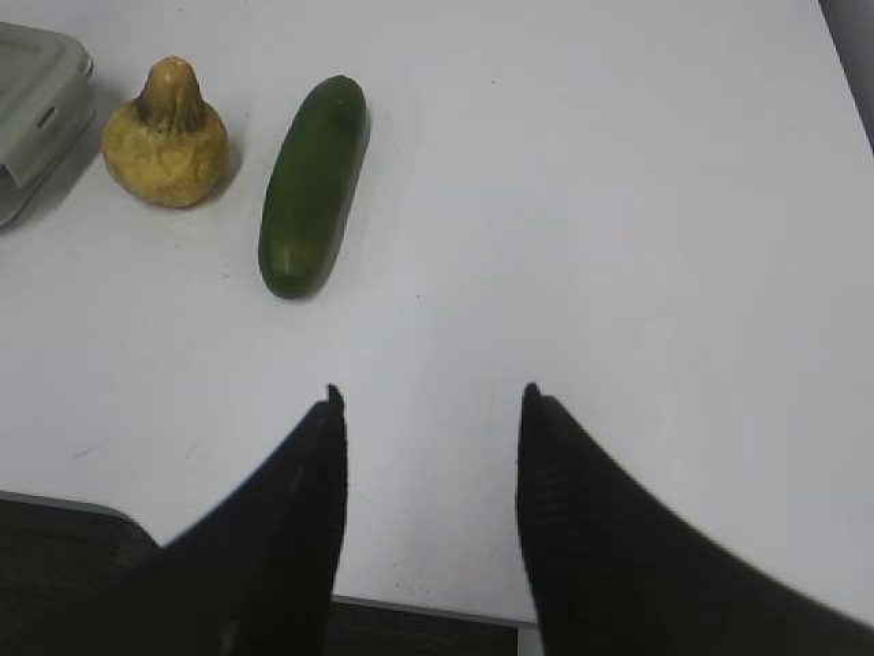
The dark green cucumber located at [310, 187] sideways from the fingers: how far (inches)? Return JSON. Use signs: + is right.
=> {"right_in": -3}
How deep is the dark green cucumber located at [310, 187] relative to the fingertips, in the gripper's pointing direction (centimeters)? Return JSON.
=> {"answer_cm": 29}
